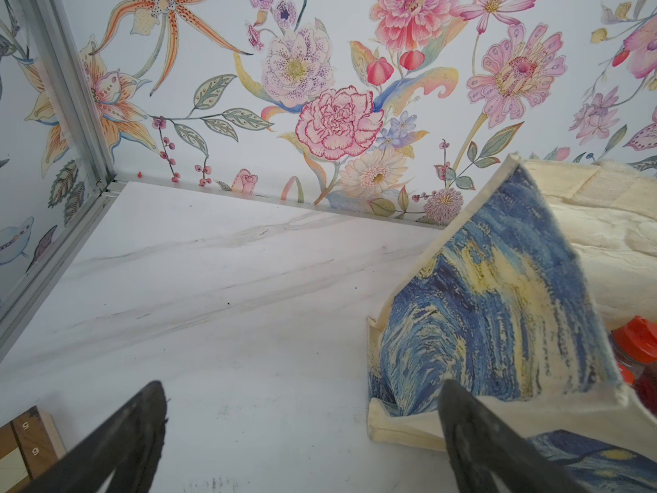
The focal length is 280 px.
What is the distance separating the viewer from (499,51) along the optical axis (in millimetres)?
452

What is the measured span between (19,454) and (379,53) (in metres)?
0.605

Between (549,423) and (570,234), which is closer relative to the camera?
(549,423)

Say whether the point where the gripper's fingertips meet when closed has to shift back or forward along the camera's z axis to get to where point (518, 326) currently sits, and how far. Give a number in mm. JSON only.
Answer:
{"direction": "forward", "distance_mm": 88}

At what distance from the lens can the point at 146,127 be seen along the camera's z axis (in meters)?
0.464

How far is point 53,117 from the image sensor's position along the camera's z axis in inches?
15.26

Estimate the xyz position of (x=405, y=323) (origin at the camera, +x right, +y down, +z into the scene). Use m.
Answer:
(0.082, 0.079, 0.314)

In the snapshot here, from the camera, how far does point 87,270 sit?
0.363m

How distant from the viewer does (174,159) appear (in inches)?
20.12

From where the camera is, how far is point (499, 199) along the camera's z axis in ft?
0.699

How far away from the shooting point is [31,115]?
0.351 m

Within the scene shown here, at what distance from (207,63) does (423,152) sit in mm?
412

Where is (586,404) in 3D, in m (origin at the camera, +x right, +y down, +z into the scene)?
(0.112, 0.065, 0.134)

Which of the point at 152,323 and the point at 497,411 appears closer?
the point at 497,411

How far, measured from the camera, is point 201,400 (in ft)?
1.009

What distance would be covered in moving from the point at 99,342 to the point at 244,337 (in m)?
0.172

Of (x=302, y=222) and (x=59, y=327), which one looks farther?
(x=302, y=222)

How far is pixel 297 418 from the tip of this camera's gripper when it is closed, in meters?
0.271

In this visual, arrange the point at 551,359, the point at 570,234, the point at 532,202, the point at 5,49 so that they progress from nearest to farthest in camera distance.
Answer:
1. the point at 551,359
2. the point at 532,202
3. the point at 570,234
4. the point at 5,49

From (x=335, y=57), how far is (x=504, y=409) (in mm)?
455

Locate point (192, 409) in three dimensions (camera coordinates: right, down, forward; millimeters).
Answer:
(-153, 171, 300)

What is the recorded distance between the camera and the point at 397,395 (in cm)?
31.0

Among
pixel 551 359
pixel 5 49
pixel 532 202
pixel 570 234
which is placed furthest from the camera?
pixel 5 49

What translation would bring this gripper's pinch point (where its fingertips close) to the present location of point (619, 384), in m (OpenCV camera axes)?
(0.127, 0.004, 0.030)

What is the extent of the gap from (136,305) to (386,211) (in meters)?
0.509

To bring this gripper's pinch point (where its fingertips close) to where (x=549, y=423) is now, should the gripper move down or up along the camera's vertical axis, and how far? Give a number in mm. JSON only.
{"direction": "down", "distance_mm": 41}

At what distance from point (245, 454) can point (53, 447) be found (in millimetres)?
173
